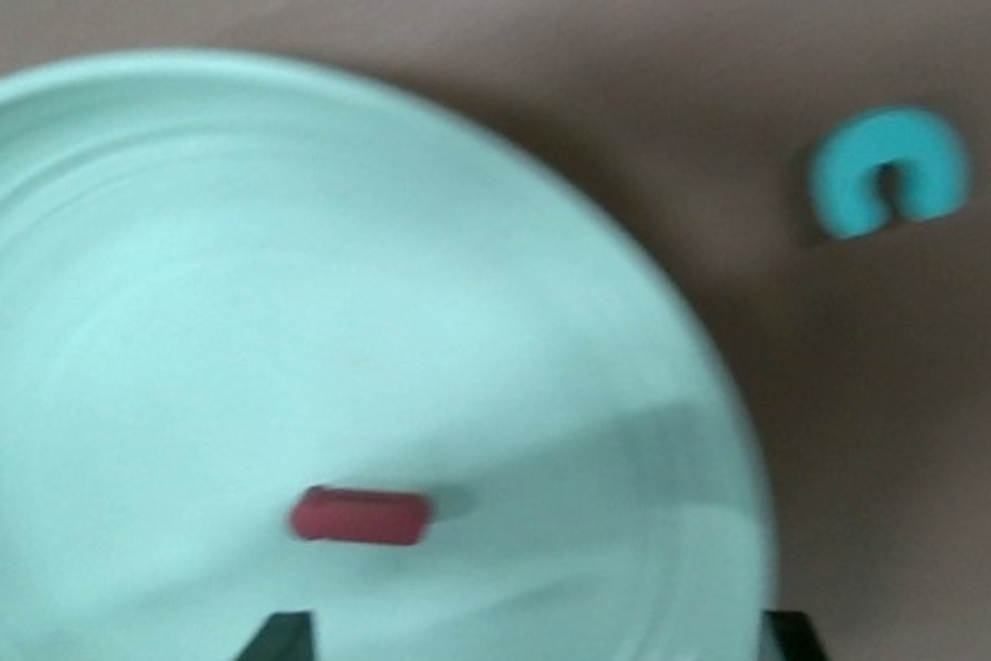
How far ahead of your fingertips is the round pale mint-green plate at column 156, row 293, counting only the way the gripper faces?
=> 0.8 inches
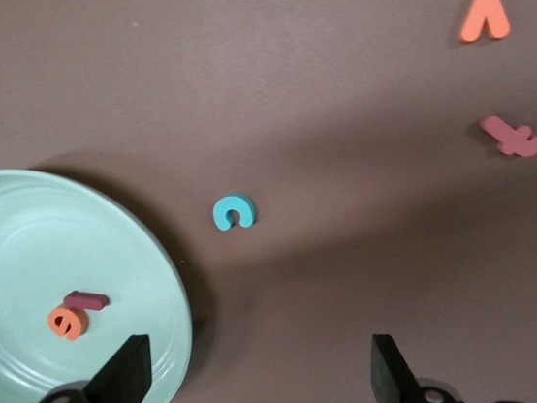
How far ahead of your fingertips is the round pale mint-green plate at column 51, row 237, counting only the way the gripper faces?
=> 3.5 inches
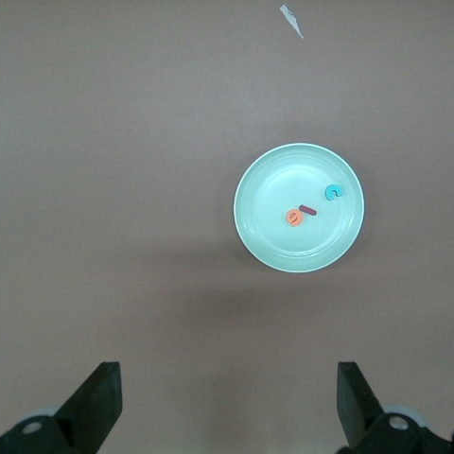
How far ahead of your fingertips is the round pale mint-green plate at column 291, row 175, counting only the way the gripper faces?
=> 16.4 inches
